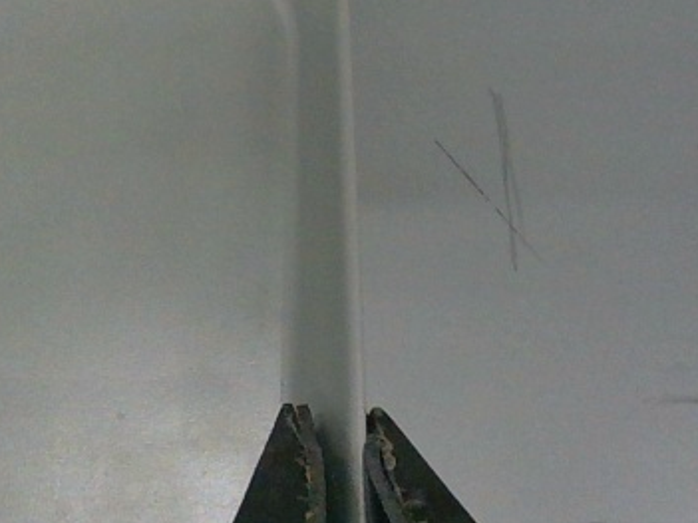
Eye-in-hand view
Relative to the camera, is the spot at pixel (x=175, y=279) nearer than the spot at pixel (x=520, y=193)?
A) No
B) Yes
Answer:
B
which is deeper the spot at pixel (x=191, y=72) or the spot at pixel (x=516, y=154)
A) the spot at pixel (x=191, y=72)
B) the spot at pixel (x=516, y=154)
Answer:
B
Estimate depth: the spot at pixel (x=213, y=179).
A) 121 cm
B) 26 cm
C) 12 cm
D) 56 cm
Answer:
C
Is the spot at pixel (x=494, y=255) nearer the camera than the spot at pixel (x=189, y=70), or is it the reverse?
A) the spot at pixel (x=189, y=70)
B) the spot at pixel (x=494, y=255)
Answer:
A
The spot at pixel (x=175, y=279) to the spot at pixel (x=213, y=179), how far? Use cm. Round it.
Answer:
2 cm
